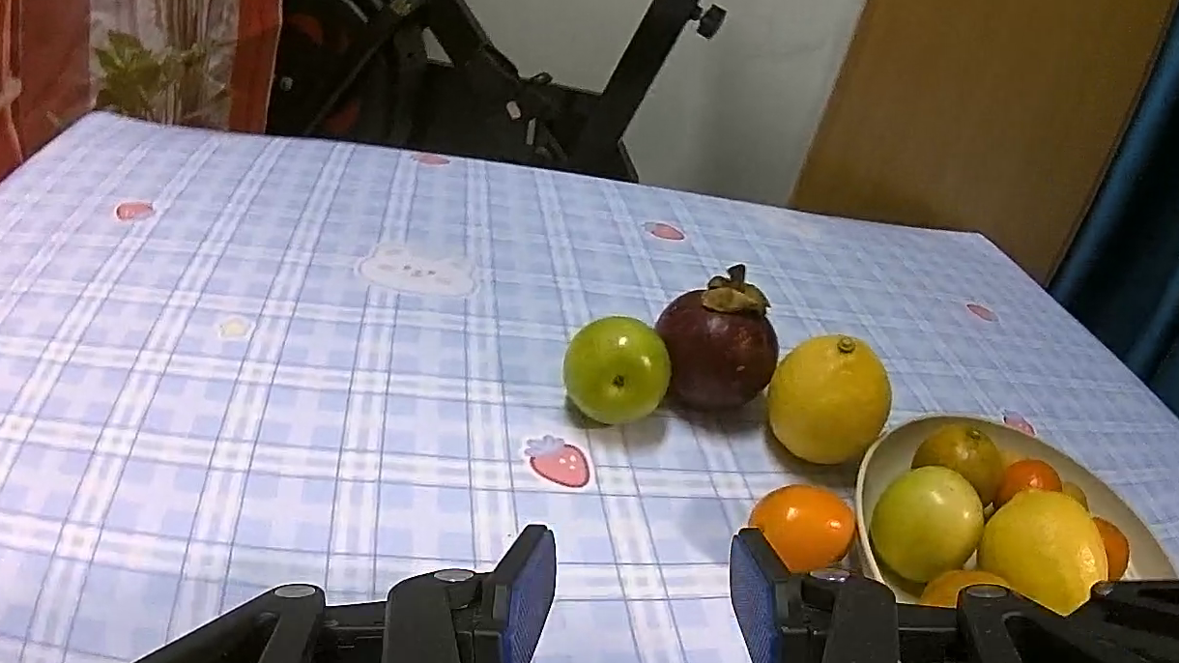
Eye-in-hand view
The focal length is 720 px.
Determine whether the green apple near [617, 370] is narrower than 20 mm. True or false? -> false
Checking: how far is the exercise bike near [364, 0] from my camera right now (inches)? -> around 38 in
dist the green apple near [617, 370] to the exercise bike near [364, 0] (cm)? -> around 99 cm
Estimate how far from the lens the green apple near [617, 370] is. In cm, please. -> around 28 cm
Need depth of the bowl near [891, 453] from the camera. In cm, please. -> around 30 cm
